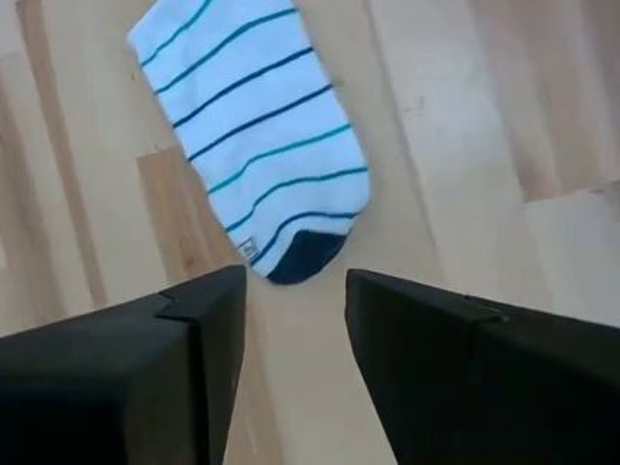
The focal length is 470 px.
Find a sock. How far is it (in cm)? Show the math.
Pixel: (237, 80)
Endpoints: (179, 141), (321, 70)
Apparent span = sqrt((321 - 179)**2 + (141 - 70)**2) = 159 px
Actual span ~ 7.8 cm
Depth = focal length * actual span / apparent span = 470 * 7.8 / 159 = 23.1 cm
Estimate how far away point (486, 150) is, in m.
0.218
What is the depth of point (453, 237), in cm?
22.1
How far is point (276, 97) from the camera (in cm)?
22.6
